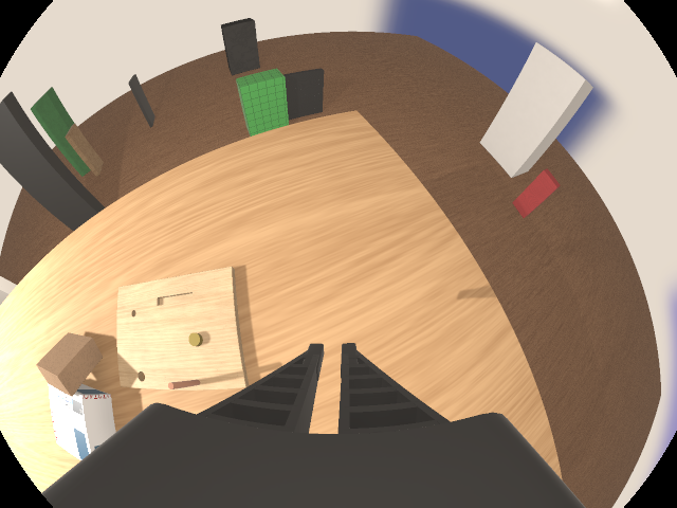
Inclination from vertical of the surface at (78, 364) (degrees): 0
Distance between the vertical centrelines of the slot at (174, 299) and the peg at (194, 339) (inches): 2.3
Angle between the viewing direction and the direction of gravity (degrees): 24
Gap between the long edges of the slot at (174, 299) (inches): 0.4
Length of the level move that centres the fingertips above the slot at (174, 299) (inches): 7.4
